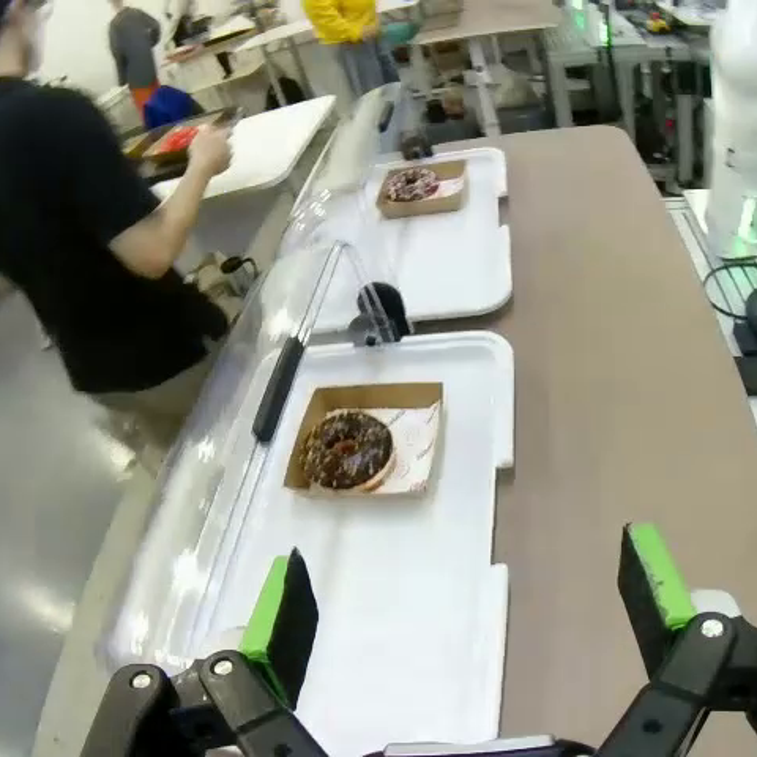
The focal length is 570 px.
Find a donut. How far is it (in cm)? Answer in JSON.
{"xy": [347, 453], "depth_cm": 54.1}
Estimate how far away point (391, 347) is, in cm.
64.7
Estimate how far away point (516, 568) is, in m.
0.457
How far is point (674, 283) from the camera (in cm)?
65.1
